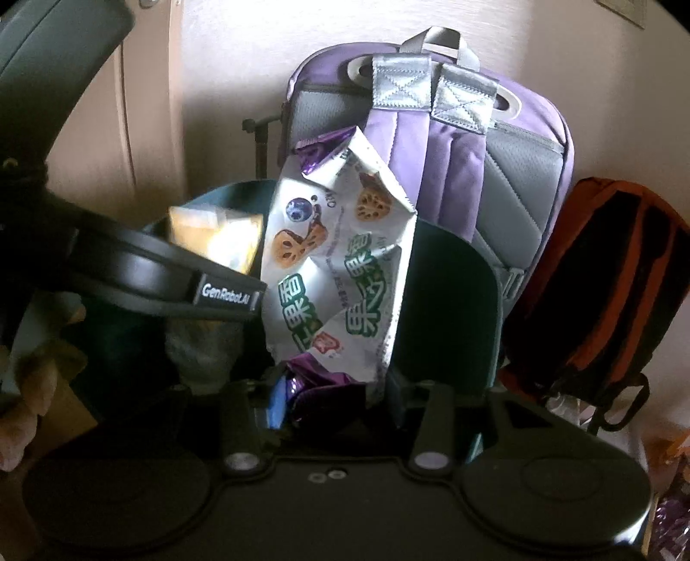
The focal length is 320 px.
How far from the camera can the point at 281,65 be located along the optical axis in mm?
439

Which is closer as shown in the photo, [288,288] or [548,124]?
[288,288]

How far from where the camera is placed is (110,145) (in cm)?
51.4

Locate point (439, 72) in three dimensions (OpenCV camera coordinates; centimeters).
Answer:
(8.4, -18.0, 20.9)

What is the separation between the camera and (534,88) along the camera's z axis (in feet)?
1.026

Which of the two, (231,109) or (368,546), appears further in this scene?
(231,109)

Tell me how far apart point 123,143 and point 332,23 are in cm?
47.5

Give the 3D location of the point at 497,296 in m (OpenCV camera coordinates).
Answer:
(0.091, 0.002, 0.166)

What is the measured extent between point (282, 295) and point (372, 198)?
68mm

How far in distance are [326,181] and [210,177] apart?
1.882ft

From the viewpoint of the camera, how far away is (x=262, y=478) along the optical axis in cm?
5.2

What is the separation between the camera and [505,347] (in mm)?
395

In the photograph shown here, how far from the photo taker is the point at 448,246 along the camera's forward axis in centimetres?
22.1

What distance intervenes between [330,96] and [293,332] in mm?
222

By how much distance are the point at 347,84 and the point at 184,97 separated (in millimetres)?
489

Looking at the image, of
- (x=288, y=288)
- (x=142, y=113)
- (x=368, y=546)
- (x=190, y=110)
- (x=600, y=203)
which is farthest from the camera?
(x=190, y=110)

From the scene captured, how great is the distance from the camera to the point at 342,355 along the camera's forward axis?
0.482 ft

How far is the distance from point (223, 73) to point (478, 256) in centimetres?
56.9

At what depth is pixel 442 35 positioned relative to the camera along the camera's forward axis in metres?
0.195

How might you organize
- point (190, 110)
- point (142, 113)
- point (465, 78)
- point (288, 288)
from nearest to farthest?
point (288, 288), point (465, 78), point (142, 113), point (190, 110)

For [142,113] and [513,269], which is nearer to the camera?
[513,269]

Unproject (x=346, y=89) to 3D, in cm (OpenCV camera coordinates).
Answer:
(0.9, -18.2, 24.8)

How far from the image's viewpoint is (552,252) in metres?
0.369
